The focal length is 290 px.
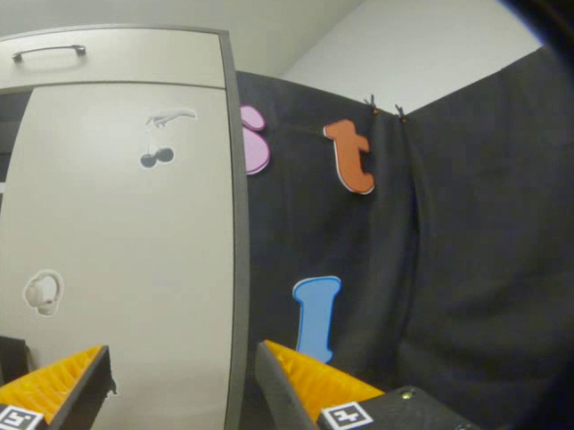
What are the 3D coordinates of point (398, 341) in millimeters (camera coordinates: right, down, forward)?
(400, 432, 800)

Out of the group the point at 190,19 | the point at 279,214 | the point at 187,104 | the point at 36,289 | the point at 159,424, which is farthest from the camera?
the point at 190,19

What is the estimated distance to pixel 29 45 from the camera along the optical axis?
8.53 inches

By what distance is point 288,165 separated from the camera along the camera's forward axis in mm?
717

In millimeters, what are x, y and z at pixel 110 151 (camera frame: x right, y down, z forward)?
(-175, -78, 243)

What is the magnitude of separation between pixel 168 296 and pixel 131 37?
40.4cm

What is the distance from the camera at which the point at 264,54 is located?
180.1cm

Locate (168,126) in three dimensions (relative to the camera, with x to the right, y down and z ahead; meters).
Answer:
(-0.124, -0.113, 0.280)

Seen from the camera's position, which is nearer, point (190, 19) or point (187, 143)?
point (187, 143)

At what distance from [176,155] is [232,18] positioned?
69.47 inches

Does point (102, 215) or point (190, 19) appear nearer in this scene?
point (102, 215)

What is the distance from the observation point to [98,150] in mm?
237

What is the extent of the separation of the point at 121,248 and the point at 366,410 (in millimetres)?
245

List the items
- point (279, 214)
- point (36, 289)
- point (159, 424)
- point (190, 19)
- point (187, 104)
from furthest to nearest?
point (190, 19)
point (279, 214)
point (187, 104)
point (159, 424)
point (36, 289)

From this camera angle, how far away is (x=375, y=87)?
123.7cm

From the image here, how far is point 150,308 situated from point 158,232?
0.276 ft

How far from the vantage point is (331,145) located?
80.1 centimetres

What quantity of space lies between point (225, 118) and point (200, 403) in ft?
1.200

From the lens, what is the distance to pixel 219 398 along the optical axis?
239mm

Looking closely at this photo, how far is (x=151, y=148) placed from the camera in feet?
0.869

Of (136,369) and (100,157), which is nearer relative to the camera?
(136,369)

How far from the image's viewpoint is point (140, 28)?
0.310m

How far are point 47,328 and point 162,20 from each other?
1958mm
